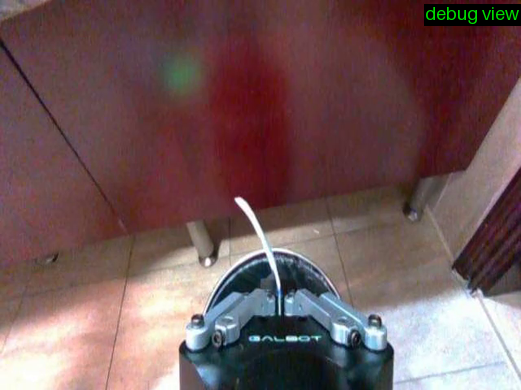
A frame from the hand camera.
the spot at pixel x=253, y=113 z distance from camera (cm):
44.3
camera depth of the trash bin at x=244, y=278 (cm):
46.2
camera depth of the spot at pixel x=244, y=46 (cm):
37.4
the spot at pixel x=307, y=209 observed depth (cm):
82.7
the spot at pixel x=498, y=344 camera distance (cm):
59.4
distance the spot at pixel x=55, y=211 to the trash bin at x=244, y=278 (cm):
39.3
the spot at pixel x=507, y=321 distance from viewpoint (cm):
60.9
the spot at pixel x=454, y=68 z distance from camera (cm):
43.6
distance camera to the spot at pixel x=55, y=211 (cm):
51.7
